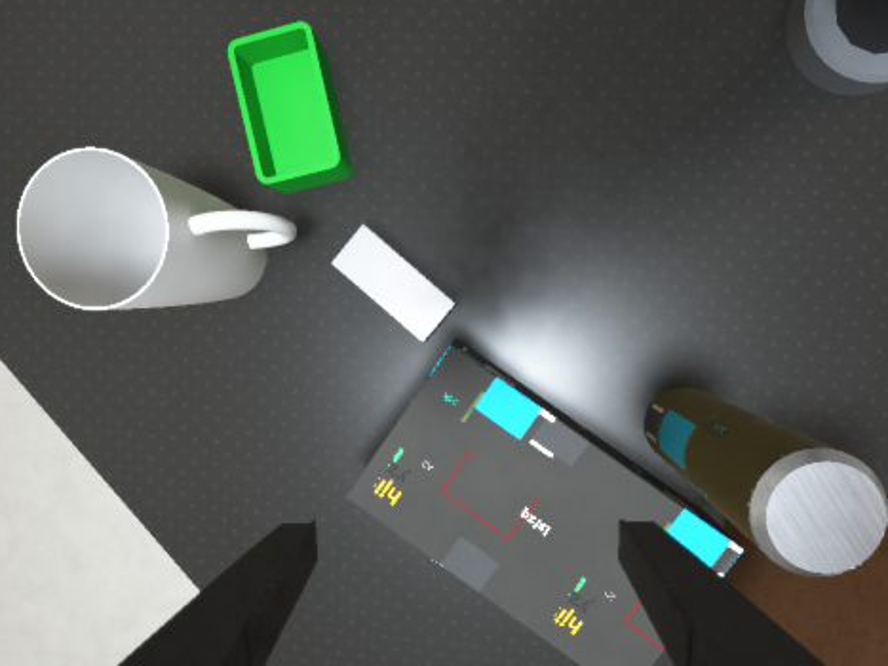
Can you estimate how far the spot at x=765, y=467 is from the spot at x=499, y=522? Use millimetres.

About 150 millimeters

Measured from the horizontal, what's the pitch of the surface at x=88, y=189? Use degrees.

About 89 deg

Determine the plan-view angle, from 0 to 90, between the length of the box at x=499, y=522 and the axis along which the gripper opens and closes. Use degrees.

About 35 deg

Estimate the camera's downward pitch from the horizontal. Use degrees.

About 82 deg

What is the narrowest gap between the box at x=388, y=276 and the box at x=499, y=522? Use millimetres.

About 15 millimeters

